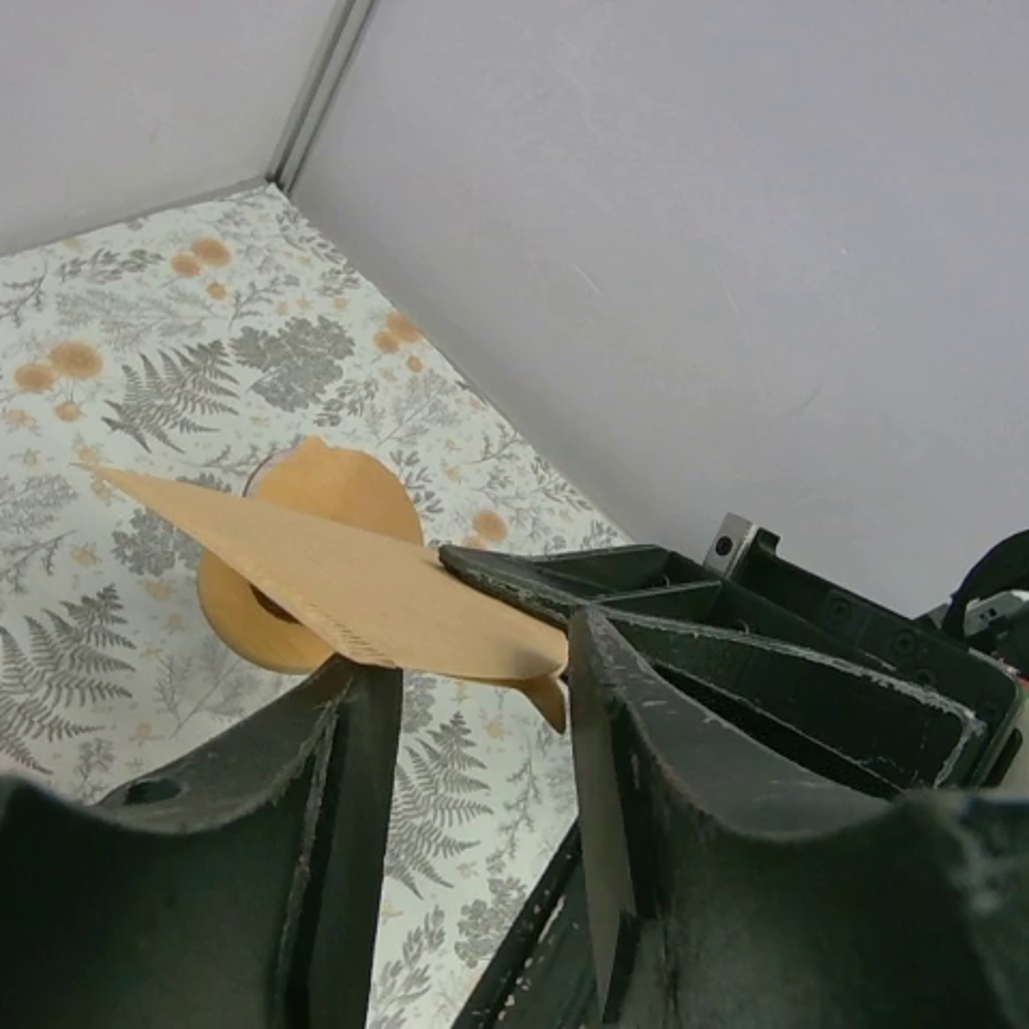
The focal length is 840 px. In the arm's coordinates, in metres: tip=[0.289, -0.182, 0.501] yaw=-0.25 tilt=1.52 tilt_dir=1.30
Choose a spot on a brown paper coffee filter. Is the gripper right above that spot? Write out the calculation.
Brown paper coffee filter: at (374, 594)
Where the gripper would land: (100, 994)
Error right in the image ≈ -0.017 m, after correcting for the viewing angle (in raw pixels, the point is right of the landing spot)
Error up in the image ≈ 0.007 m
Image right, in the arm's axes = (cos(yaw), sin(yaw)) = (cos(-0.25), sin(-0.25)) = (0.969, -0.247)
Image up, in the arm's axes = (-sin(yaw), cos(yaw)) = (0.247, 0.969)
Move = error right × image right + error up × image up = -0.017 × (0.969, -0.247) + 0.007 × (0.247, 0.969) = (-0.015, 0.011) m
New position = tip + move = (0.289, -0.182) + (-0.015, 0.011) = (0.274, -0.171) m
Length of the move = √((-0.015)² + 0.011²) = 0.019 m
Lined up (within 0.02 m)? 0.019 < 0.02, so yes
